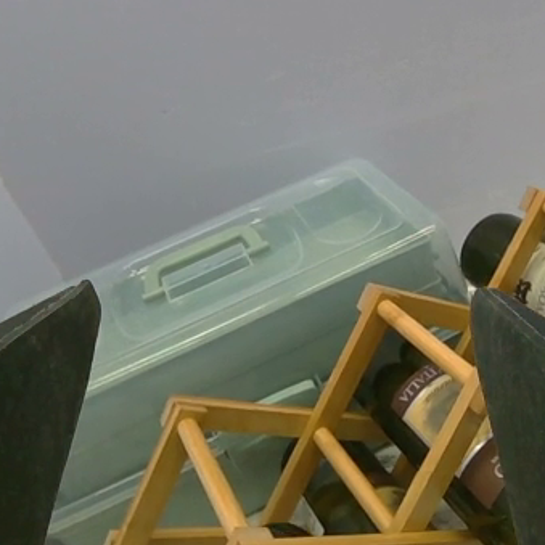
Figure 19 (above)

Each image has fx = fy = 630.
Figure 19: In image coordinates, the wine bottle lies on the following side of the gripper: right.
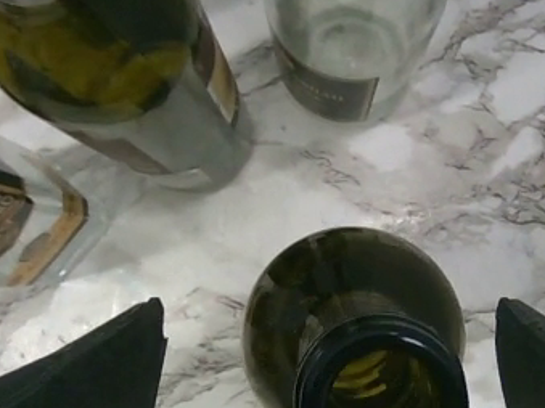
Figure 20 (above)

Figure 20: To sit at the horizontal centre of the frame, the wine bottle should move right.
